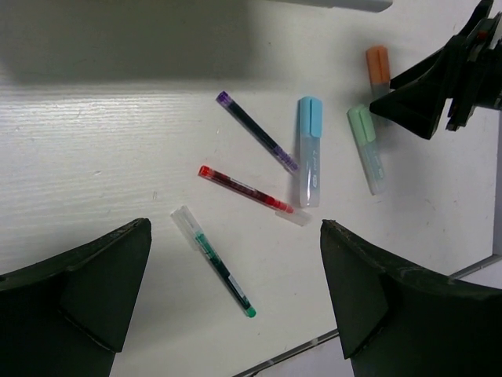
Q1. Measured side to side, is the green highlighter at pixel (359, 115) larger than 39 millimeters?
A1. no

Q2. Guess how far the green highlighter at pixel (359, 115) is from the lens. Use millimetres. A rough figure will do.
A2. around 363 millimeters

